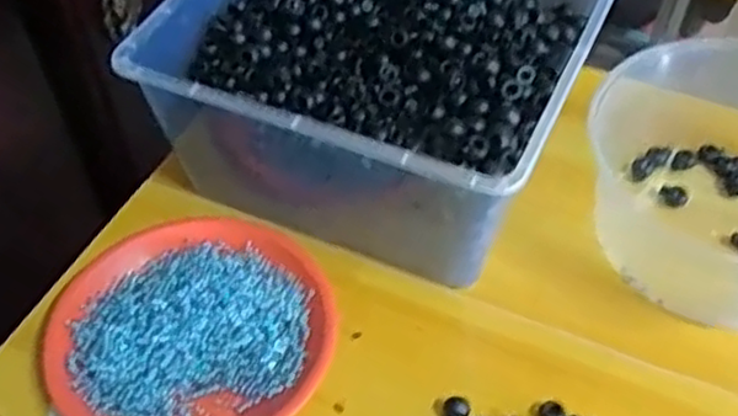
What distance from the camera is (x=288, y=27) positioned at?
653 millimetres

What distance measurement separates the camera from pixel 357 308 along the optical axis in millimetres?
599

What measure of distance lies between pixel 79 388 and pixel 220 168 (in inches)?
9.04

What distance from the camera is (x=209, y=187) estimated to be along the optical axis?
692 millimetres

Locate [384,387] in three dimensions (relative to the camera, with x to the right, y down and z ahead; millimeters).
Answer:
(11, 125, 561)

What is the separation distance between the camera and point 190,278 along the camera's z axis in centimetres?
57.3

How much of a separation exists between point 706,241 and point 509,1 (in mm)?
248

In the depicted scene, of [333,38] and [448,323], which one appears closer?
[448,323]

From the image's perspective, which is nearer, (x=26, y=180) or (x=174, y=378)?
(x=174, y=378)

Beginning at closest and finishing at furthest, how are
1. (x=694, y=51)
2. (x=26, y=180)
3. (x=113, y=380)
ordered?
(x=113, y=380) → (x=694, y=51) → (x=26, y=180)

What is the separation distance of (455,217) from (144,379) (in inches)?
9.20

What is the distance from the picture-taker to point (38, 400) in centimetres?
54.2

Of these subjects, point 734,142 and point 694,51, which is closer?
point 694,51

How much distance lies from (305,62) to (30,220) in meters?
0.305

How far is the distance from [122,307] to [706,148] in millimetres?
500

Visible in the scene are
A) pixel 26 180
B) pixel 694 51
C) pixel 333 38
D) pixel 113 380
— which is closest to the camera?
pixel 113 380

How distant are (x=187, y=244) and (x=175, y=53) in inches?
5.68

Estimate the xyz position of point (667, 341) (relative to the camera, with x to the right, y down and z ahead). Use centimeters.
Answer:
(21.5, 9.7, 58.5)

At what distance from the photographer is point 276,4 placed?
26.26 inches

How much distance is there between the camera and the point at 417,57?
0.635m

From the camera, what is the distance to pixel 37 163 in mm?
746

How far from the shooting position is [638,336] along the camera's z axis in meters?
0.592

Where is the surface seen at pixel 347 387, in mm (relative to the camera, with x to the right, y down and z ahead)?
(-15, 125, 558)
